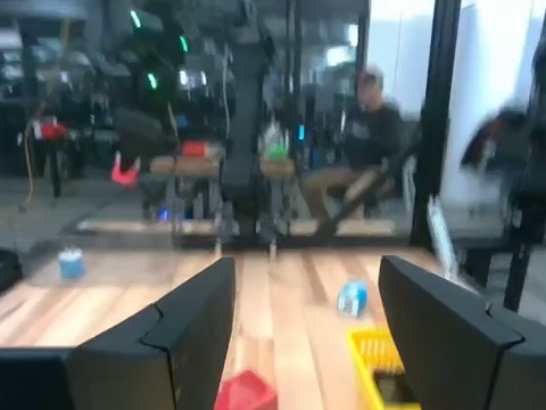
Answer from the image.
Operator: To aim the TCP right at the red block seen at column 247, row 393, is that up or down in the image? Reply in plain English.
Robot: From the wrist cam's viewpoint, getting the tool on the red block seen at column 247, row 393 means going down.
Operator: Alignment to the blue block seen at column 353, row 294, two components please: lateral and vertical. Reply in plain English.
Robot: In the wrist camera view, aligning the jaws with the blue block seen at column 353, row 294 takes a move of 92 mm to the right and 232 mm down.
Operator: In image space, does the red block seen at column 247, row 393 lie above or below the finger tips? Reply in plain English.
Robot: The red block seen at column 247, row 393 appears below the finger tips in the shot.
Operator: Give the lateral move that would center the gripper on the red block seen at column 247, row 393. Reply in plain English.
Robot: Measured left/right from the fingertips, the red block seen at column 247, row 393 sits 39 mm to the left.
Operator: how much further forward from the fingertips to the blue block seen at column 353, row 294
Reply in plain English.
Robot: In the pointing direction, the distance still to close between the jaws and the blue block seen at column 353, row 294 is 346 mm.
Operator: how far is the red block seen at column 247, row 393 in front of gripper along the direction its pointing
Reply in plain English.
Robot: Ignoring sideways offset, the red block seen at column 247, row 393 is ahead of the fingertips along the approach axis by 161 mm.
